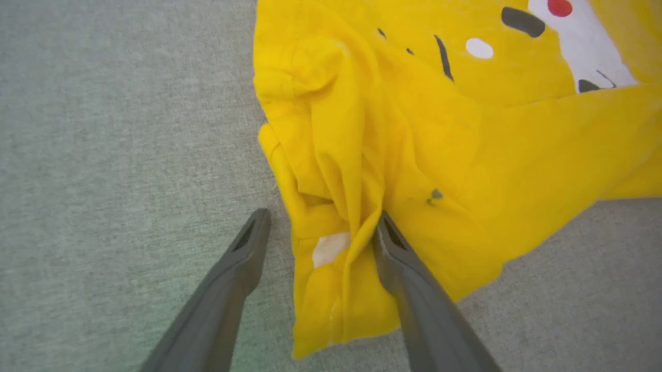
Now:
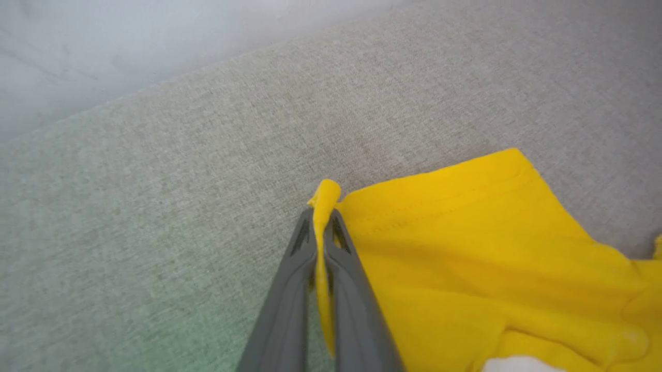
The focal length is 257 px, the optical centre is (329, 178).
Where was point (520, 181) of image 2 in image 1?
out of view
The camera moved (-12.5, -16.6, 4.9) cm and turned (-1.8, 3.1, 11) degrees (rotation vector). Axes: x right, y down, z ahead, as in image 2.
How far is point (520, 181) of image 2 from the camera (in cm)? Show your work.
Same point in image 1: out of view, so can't triangulate
Depth ≈ 12.9 cm
